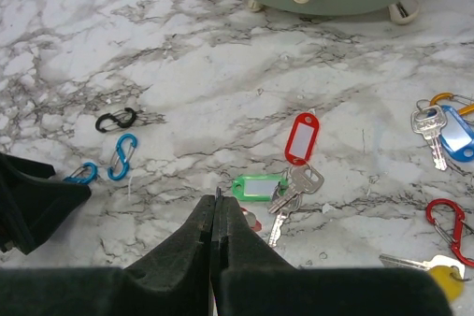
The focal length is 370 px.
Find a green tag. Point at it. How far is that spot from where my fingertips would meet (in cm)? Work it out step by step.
Where the fingertips would meet: pixel (217, 202), depth ≈ 14.9 cm
Green tag: pixel (250, 188), depth ≈ 31.7 cm
Ahead = object depth - fingertip depth = 31.7 - 14.9 = 16.8 cm
Right of the fingertips ≈ 2.0 cm
Down from the fingertips ≈ 0.9 cm
Total distance = √(ahead² + right² + down²) = √(16.8² + 2.0² + 0.9²) = 16.9 cm
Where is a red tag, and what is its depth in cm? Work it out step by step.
Location: (306, 126)
Opposite edges: (290, 135), (314, 143)
Size in pixels = √((314 - 290)² + (143 - 135)²) = 25 px
Real size ≈ 2.2 cm
Distance = focal length · real size / size in pixels = 370 · 2.2 / 25 = 32.6 cm
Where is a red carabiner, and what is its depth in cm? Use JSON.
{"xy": [453, 239], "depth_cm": 24.6}
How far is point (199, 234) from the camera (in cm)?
10.0
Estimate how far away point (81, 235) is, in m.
0.364
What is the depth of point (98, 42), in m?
0.481
